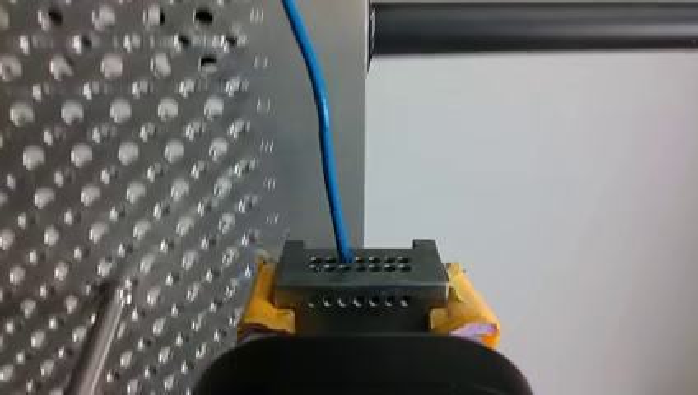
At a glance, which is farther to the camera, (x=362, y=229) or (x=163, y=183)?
(x=362, y=229)

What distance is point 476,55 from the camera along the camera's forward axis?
285mm

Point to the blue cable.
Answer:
[325,140]

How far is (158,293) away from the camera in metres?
0.263

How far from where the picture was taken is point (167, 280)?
259 mm

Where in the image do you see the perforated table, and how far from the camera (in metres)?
(99,165), 0.229 metres

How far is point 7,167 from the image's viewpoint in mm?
221

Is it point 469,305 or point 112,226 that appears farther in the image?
point 112,226

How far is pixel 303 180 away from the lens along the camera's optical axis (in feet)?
0.826

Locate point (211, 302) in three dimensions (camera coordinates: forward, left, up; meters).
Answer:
(0.270, 0.076, -0.049)

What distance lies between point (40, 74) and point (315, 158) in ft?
0.405

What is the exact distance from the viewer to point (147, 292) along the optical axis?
0.852 ft

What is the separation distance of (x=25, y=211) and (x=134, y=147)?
59 mm

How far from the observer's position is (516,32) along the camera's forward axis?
0.880 feet

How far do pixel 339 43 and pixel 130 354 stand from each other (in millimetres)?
200

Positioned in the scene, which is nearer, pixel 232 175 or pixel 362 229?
pixel 232 175

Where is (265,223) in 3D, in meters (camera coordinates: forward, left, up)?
(0.257, 0.044, -0.006)

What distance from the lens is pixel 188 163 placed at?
0.777ft

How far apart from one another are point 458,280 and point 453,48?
171 mm
